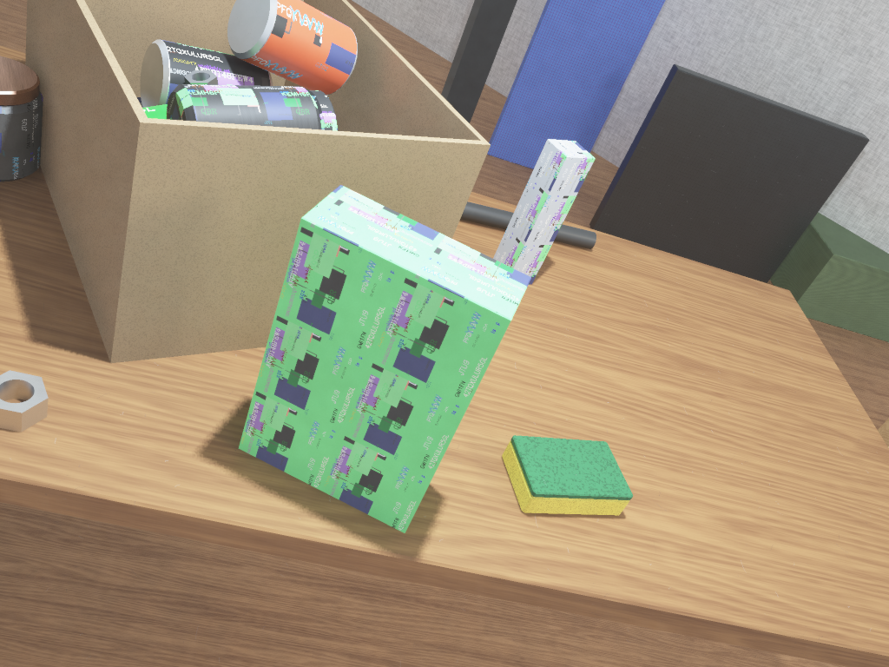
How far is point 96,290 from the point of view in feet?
2.199

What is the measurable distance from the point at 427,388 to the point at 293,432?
12.4cm

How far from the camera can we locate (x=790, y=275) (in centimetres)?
349.7

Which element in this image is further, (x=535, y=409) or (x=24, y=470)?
(x=535, y=409)

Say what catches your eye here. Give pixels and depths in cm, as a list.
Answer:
- nut (26, 409): 56.5 cm
- box (543, 206): 89.2 cm

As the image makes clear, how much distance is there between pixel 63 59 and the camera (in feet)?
2.279

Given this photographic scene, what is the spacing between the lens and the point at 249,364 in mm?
707

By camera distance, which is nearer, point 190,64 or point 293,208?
point 293,208

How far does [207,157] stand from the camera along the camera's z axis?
569 mm

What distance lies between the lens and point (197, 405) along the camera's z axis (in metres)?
0.650

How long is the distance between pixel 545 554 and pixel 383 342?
247mm

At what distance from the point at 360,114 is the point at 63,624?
3.597 feet

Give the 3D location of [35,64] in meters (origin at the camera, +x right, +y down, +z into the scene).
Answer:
(-0.414, -0.272, 0.802)

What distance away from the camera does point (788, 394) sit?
991 millimetres

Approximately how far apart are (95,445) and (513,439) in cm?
34.2

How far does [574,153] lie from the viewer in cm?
86.9

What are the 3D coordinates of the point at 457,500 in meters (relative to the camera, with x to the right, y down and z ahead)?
(0.011, 0.140, 0.667)

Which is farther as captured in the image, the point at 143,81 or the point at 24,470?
the point at 143,81
